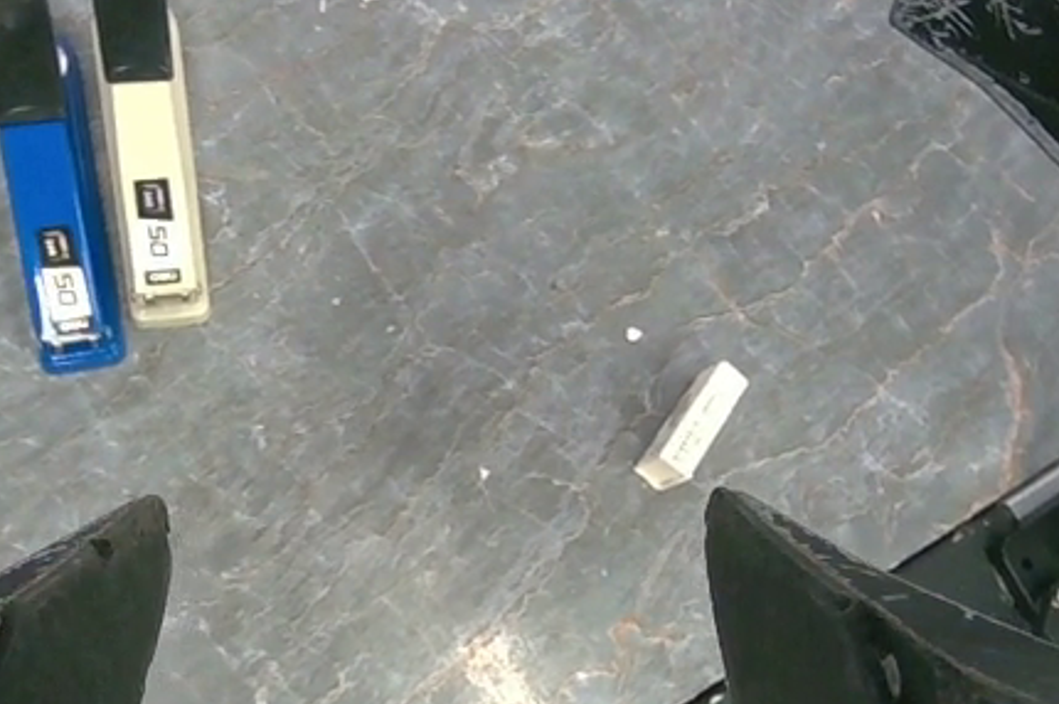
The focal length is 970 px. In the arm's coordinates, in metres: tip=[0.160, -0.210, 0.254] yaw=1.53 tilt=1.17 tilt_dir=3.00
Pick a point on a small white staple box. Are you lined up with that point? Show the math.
Small white staple box: pixel (688, 434)
Going straight down, the gripper lands at: (294, 627)
Gap right in the picture ≈ 0.157 m
Gap up in the picture ≈ 0.079 m
Picture right, in the arm's axes = (cos(yaw), sin(yaw)) = (cos(1.53), sin(1.53)) = (0.041, 0.999)
Picture up, in the arm's axes = (-sin(yaw), cos(yaw)) = (-0.999, 0.041)
Move = gap right * picture right + gap up * picture up = 0.157 * (0.041, 0.999) + 0.079 * (-0.999, 0.041) = (-0.072, 0.160) m
Target = tip + move = (0.160, -0.210) + (-0.072, 0.160) = (0.088, -0.050) m
Distance to move = sqrt((-0.072)^2 + 0.160^2) = 0.175 m
Lined up (within 0.02 m)? 0.175 >= 0.02, so no
